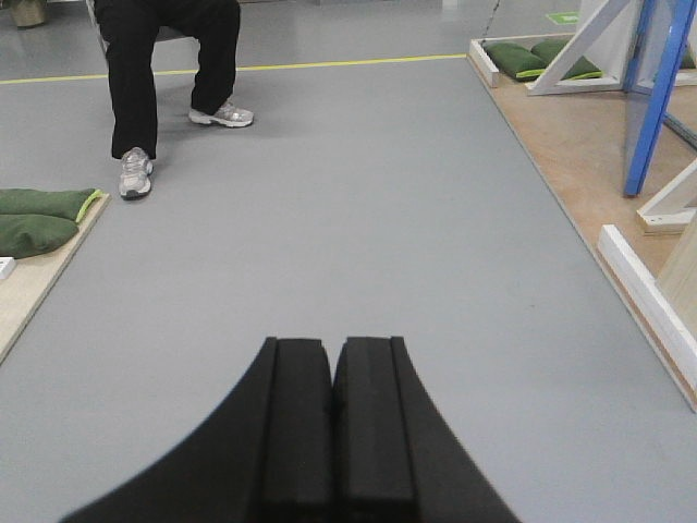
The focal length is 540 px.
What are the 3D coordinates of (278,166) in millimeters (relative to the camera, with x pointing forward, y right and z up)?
(2106, -221, 281)

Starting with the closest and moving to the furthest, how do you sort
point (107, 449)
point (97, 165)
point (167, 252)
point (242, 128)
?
point (107, 449)
point (167, 252)
point (97, 165)
point (242, 128)

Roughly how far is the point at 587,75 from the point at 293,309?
1.933 m

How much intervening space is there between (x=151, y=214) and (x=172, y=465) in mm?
1878

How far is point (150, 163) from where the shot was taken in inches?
81.05

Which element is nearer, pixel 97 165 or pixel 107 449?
pixel 107 449

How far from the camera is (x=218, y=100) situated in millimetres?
2378

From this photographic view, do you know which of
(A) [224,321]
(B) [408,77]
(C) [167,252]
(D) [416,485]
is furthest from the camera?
(B) [408,77]

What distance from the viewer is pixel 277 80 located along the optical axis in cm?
291.8

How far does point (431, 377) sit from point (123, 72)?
5.268 feet

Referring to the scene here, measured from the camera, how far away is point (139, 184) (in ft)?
6.323

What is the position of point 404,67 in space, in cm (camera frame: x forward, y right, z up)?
(294.7, 38.2, 93.4)

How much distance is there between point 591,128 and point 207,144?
1.575 metres

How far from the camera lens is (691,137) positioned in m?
1.982

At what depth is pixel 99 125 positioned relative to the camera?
254.6cm

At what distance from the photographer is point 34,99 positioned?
9.476 ft

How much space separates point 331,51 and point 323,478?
3.376m

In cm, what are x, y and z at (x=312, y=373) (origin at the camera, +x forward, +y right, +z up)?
(13.0, -0.5, -3.3)

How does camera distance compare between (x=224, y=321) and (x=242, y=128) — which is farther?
(x=242, y=128)

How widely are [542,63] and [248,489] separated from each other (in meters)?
2.847

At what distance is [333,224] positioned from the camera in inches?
68.60

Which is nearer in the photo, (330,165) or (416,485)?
(416,485)

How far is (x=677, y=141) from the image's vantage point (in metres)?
2.009
